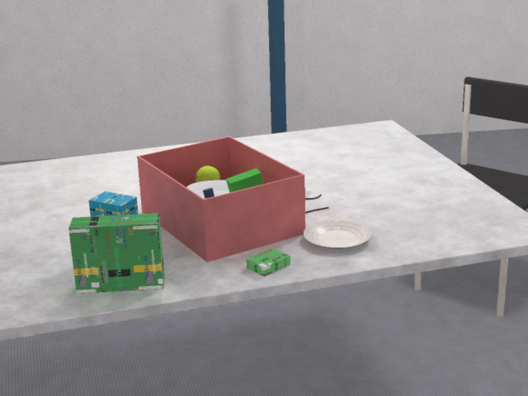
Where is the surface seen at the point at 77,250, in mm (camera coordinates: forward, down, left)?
(2017, 122, 434)

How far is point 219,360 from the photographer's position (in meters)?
3.283

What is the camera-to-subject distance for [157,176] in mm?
2350

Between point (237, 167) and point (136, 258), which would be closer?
point (136, 258)

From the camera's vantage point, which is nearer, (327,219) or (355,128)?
(327,219)

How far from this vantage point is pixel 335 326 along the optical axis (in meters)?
3.488

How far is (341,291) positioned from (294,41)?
2.129m

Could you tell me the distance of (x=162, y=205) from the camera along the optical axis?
7.750 feet

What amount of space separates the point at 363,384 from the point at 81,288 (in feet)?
4.564

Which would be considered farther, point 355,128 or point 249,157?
point 355,128

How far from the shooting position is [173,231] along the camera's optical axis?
233.7cm

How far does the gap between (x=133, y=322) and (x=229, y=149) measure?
4.087ft

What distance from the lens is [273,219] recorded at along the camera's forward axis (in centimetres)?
226.3

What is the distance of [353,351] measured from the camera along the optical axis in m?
3.315

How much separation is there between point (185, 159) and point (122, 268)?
568mm

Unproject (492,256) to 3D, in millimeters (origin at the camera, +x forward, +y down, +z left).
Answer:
(2215, 150, -581)

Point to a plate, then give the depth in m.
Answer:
(337, 233), 2.320 m

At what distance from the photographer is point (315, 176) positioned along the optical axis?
2729 millimetres
